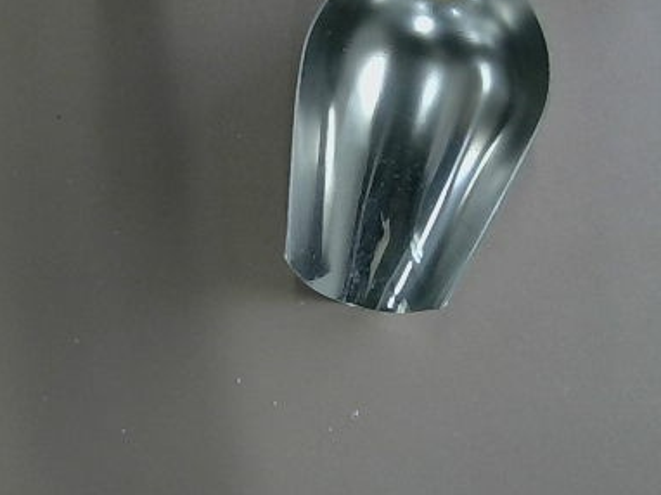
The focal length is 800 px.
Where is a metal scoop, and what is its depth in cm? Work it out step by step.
Pixel: (424, 75)
Endpoints: (306, 48), (548, 77)
Apparent span = √((548 - 306)² + (77 - 48)²) = 244 px
Actual span ≈ 9.6 cm
Depth = focal length × actual span / apparent span = 800 × 9.6 / 244 = 31.5 cm
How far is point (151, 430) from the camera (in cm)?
34.9
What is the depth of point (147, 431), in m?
0.349
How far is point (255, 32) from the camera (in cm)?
34.9
